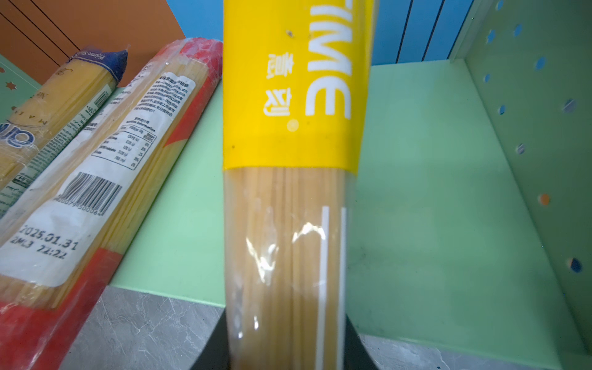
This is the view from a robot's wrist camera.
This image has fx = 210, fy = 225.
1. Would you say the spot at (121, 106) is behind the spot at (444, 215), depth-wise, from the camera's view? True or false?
True.
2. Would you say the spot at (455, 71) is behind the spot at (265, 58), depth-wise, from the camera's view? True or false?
True.
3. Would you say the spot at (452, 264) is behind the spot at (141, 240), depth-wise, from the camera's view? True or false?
False.
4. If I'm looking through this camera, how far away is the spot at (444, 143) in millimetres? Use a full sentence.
The spot at (444, 143) has a depth from the camera of 142 mm.
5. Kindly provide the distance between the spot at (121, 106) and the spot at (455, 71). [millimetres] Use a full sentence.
The distance separating the spot at (121, 106) and the spot at (455, 71) is roughly 274 mm.
